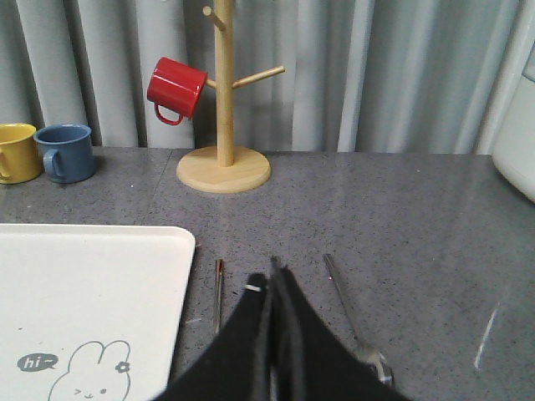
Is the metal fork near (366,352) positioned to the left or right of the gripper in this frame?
right
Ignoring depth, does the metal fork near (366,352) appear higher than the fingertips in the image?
no
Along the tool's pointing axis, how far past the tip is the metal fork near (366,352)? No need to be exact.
8 inches
